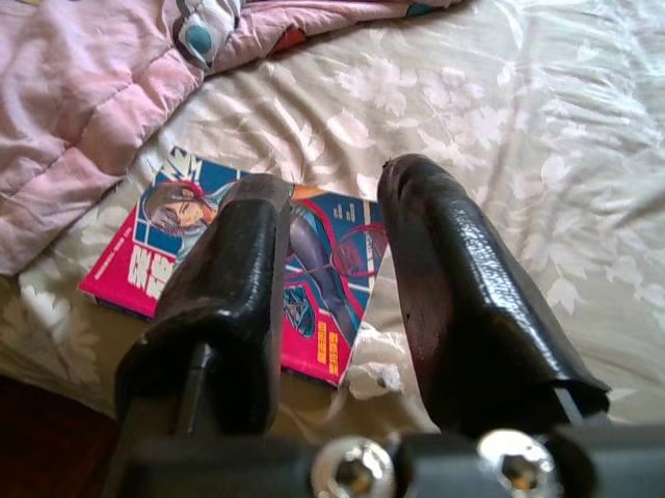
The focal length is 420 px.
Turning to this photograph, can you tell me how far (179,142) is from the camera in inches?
16.48

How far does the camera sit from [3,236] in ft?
1.080

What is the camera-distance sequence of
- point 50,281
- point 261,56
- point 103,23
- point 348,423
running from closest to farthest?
point 348,423, point 50,281, point 103,23, point 261,56

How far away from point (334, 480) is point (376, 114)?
1.441 feet

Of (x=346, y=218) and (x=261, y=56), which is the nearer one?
(x=346, y=218)

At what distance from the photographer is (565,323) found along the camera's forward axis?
1.088 feet

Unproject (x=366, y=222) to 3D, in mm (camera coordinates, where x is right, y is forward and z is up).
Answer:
(30, 350, 20)

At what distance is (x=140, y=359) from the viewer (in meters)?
0.069

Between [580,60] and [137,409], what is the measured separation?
63.2cm

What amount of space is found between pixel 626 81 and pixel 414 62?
262 mm

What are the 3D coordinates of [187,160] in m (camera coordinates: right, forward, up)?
(-0.134, 0.389, 0.080)

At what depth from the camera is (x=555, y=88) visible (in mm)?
493

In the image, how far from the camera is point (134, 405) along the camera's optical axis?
0.224ft

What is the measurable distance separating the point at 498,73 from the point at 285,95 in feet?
0.859

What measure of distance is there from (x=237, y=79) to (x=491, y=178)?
302 millimetres

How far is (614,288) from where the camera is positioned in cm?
35.1

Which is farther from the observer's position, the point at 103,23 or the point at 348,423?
the point at 103,23

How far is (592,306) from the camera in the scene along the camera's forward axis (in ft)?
1.118

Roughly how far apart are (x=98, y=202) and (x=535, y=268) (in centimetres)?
39.1

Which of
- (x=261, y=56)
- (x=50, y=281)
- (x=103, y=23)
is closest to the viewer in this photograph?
(x=50, y=281)

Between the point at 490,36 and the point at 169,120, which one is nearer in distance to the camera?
the point at 169,120

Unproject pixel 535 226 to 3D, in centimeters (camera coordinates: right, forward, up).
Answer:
(18.9, 38.2, 1.8)

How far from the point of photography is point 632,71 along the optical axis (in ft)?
1.696
